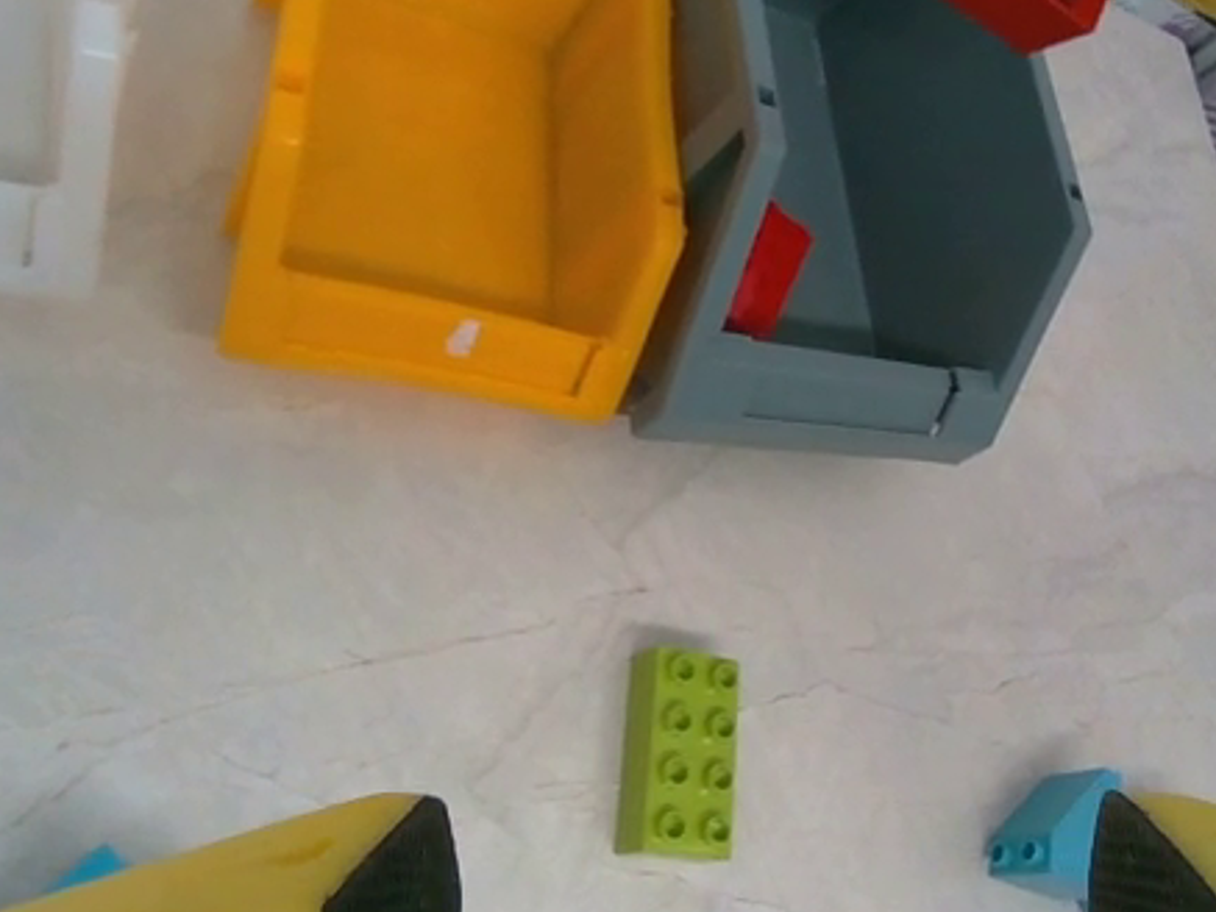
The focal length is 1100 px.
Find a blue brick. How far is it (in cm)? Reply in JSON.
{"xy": [1039, 852], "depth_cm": 40.3}
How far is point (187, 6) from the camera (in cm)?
35.5
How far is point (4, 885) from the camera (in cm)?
25.3
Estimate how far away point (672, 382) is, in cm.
34.7
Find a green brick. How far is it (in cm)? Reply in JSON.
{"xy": [680, 754], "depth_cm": 34.0}
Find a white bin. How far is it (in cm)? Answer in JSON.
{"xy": [12, 4], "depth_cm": 32.0}
